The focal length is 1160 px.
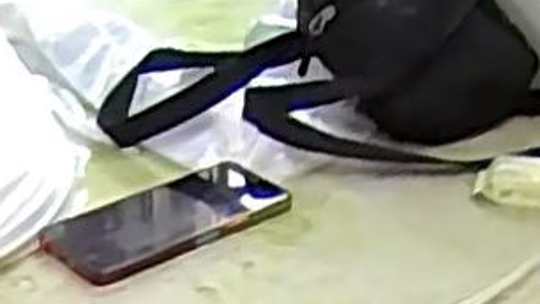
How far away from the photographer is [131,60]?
1067 mm

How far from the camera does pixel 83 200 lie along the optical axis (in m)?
0.867

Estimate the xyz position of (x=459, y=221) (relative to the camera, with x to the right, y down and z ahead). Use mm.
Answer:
(127, 47, 771)

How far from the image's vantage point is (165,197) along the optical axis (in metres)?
0.840

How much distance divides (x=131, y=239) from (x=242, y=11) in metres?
0.510

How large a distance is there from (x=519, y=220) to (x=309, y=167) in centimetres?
16.5

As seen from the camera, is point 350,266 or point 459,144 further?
point 459,144

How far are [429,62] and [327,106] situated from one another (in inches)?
3.37

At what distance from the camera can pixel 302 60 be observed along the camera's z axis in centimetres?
94.4

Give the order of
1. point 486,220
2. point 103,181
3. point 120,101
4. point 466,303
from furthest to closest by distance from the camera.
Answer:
point 120,101, point 103,181, point 486,220, point 466,303

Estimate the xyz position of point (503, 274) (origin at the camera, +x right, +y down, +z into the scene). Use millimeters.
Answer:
(145, 76, 712)

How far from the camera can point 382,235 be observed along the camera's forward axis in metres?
0.761

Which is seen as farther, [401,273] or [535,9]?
[535,9]

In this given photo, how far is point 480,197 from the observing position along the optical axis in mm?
806

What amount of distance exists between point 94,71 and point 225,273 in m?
0.378

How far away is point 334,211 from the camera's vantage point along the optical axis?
2.643ft

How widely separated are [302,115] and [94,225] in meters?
0.188

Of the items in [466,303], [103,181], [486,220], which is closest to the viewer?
[466,303]

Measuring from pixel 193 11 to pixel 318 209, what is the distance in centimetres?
46.3

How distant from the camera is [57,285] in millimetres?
746

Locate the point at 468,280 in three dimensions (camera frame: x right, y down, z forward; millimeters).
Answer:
(122, 78, 704)

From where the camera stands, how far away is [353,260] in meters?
0.732

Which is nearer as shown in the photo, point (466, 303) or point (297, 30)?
point (466, 303)
